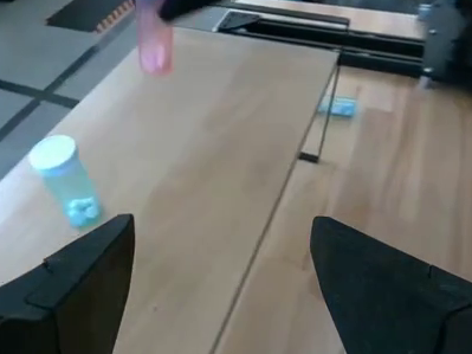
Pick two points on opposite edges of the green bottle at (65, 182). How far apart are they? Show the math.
Real span ≈ 2.4 cm
Opposite edges: (51, 192), (86, 169)
Apparent span = √((86 - 51)² + (192 - 169)²) = 42 px
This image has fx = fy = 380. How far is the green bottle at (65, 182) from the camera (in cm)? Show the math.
Depth = focal length × real span / apparent span = 380 × 2.4 / 42 = 21.7 cm
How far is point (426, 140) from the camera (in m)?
0.47
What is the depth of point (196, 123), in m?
0.31
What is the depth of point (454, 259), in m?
0.36
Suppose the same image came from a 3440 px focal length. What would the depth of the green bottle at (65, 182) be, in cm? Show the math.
Depth = focal length × real span / apparent span = 3440 × 2.4 / 42 = 196.6 cm
